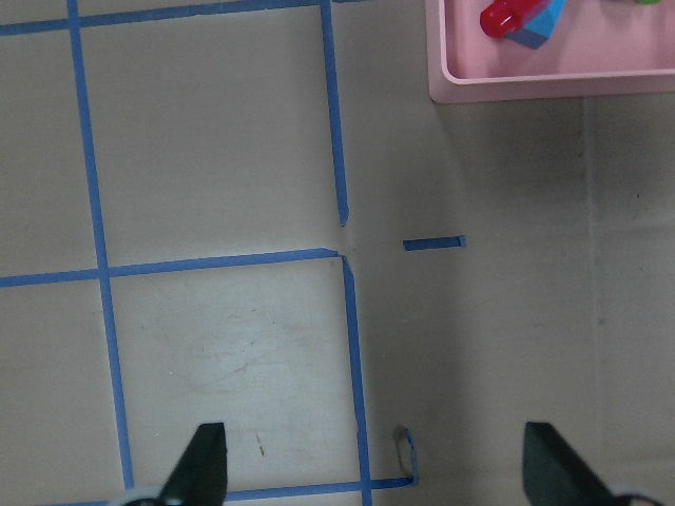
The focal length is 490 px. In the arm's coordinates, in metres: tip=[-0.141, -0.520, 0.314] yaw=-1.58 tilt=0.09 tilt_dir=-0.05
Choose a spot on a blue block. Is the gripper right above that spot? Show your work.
Blue block: at (538, 31)
Where the gripper would land: (354, 303)
Gap right in the image ≈ 0.164 m
Gap up in the image ≈ 0.243 m
Image right, in the arm's axes = (cos(yaw), sin(yaw)) = (cos(-1.58), sin(-1.58)) = (-0.009, -1.000)
Image up, in the arm's axes = (-sin(yaw), cos(yaw)) = (1.000, -0.009)
Move = gap right · image right + gap up · image up = 0.164 · (-0.009, -1.000) + 0.243 · (1.000, -0.009) = (0.242, -0.166) m
New position = tip + move = (-0.141, -0.520) + (0.242, -0.166) = (0.101, -0.686) m
Length of the move = √(0.242² + (-0.166)²) = 0.293 m
Lined up (within 0.02 m)? 0.293 ≥ 0.02, so no
